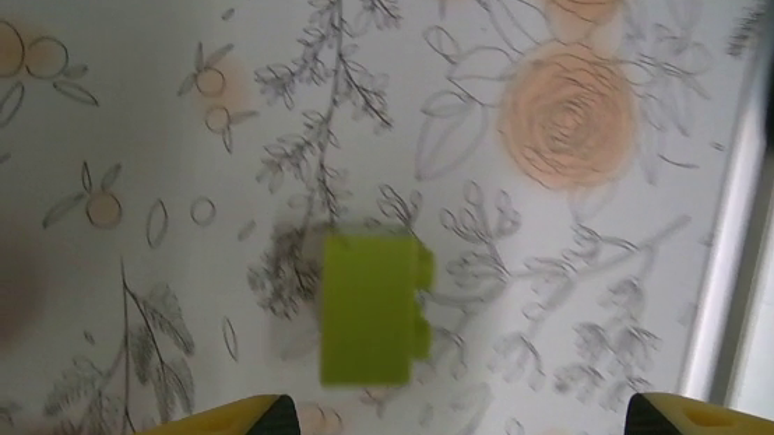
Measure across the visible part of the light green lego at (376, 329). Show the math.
Physical size ≈ 3.2 cm
Edges: (375, 386), (378, 233)
Size in the image = √((378 - 375)² + (386 - 233)²) = 153 px
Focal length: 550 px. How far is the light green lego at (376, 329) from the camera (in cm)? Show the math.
Depth = focal length · physical size / size in the image = 550 · 3.2 / 153 = 11.5 cm
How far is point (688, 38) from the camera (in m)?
0.154
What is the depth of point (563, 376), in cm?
15.6
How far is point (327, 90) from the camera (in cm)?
13.7
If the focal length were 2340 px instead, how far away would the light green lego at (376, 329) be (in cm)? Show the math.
Depth = focal length · physical size / size in the image = 2340 · 3.2 / 153 = 48.9 cm
